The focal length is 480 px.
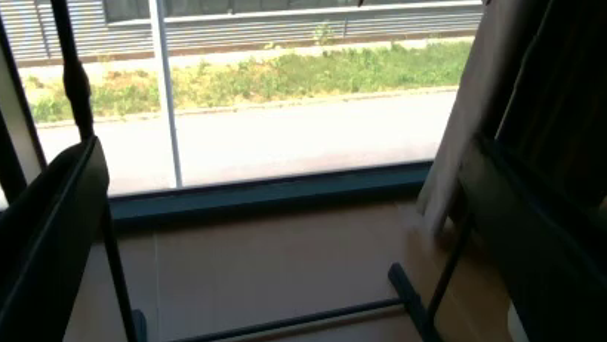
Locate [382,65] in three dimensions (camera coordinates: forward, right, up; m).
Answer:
(1.376, 0.215, 0.293)

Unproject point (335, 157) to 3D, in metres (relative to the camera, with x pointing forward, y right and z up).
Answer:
(1.561, 0.096, 0.044)

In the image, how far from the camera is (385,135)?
1560 millimetres

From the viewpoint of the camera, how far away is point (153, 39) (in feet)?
3.692

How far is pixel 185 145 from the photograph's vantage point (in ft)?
4.510

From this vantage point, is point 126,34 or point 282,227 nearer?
point 126,34

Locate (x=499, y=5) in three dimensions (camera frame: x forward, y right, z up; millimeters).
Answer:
(1015, 390, 333)

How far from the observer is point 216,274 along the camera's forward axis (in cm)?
136.5

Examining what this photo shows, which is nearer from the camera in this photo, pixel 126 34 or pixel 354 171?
pixel 126 34

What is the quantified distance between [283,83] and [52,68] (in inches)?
23.16

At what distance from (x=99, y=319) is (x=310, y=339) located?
55.6 centimetres

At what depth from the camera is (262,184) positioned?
5.090 ft

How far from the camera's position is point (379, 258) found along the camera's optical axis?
1463 mm

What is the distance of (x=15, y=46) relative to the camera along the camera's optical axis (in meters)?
1.012

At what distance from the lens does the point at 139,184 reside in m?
1.402

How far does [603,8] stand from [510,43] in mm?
165

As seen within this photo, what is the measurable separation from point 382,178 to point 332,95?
1.258ft

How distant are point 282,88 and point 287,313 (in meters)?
0.610

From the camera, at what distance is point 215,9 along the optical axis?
1.116 m

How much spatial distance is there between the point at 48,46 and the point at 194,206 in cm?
61.5
